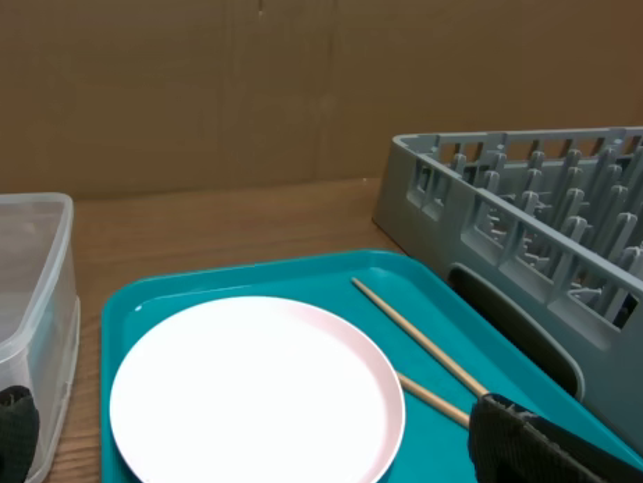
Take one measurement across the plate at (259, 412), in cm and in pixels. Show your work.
Actual size: about 18.6 cm
Opposite edges: (110, 400), (402, 396)
Size in pixels = sqrt((402 - 110)^2 + (400 - 396)^2) = 292 px
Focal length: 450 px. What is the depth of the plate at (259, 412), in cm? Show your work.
Depth = focal length * actual size / size in pixels = 450 * 18.6 / 292 = 28.7 cm
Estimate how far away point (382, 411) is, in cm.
29.2
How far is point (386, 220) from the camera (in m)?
0.534
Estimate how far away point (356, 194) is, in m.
0.637
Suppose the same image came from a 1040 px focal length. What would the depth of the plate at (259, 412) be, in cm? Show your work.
Depth = focal length * actual size / size in pixels = 1040 * 18.6 / 292 = 66.2 cm
